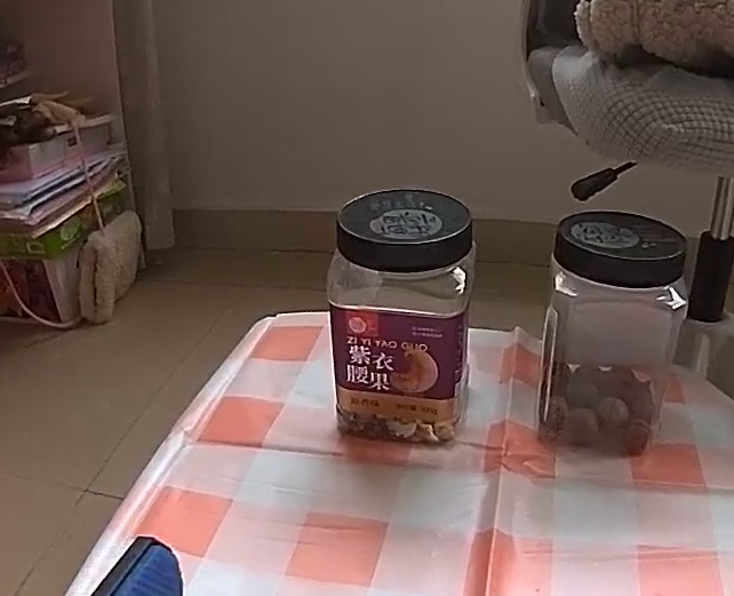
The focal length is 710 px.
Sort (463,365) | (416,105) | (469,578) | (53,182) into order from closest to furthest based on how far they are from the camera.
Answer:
(469,578)
(463,365)
(53,182)
(416,105)

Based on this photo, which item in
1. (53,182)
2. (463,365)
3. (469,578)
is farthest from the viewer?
(53,182)

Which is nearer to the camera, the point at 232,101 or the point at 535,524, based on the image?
the point at 535,524

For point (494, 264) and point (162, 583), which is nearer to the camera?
point (162, 583)

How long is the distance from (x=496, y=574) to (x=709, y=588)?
13.7 cm

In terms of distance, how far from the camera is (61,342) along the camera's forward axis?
123.8 cm

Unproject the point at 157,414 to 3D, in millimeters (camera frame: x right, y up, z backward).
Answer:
(-322, -171, -1031)

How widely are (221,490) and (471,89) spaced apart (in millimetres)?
1012

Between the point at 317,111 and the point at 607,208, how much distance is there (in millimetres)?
612

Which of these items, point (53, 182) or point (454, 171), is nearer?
point (53, 182)

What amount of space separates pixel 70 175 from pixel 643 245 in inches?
41.83

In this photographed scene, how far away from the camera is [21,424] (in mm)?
1017

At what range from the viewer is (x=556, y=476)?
48.0 centimetres

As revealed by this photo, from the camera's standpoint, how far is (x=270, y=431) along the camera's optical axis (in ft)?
1.796

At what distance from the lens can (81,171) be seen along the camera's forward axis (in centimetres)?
122.8

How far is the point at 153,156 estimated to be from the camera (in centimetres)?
136.7

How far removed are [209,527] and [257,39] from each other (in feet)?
3.612

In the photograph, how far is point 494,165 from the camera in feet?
4.442

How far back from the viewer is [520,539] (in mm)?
431

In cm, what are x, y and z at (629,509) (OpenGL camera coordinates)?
(17.8, -14.5, -44.4)

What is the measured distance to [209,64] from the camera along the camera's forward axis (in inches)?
53.85

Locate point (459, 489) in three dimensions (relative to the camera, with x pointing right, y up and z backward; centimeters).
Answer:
(6.3, -13.4, -47.9)

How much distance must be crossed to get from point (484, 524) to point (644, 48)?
1.360ft
